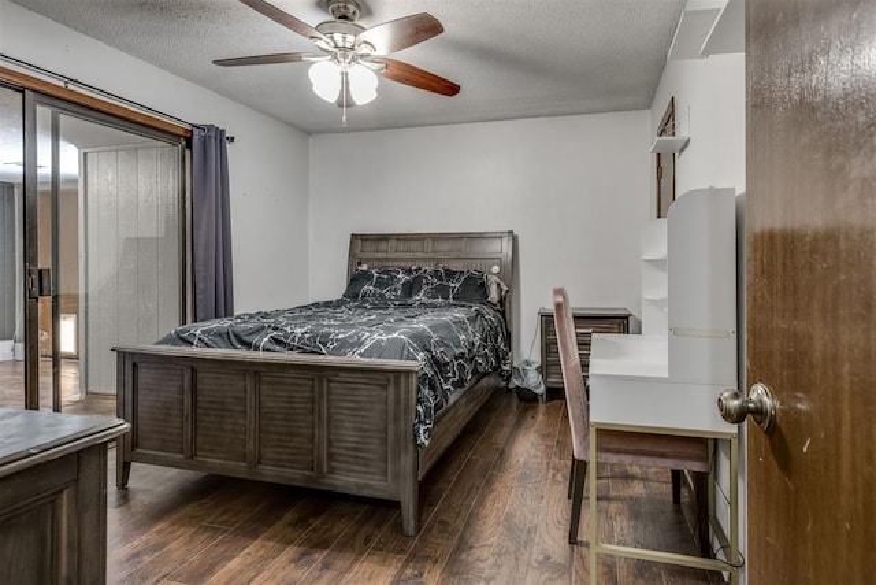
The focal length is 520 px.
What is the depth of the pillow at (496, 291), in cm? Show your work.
Edge pixels: (498, 275), (498, 307)
Physical size ≈ 28.0 cm
Apparent size = 307 - 275 = 32 px
Distance from the camera = focal length · physical size / apparent size = 520 · 28.0 / 32 = 455.0 cm
